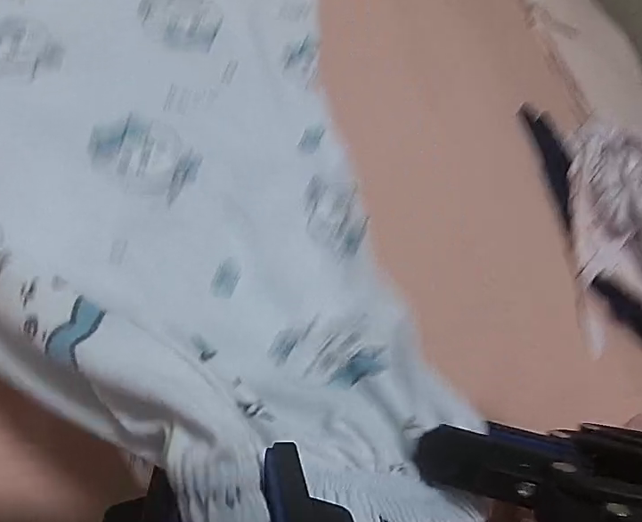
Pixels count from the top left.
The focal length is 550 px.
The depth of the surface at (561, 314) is 386 mm.
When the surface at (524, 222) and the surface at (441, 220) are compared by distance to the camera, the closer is the surface at (441, 220).
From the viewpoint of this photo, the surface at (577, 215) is 447 mm away.
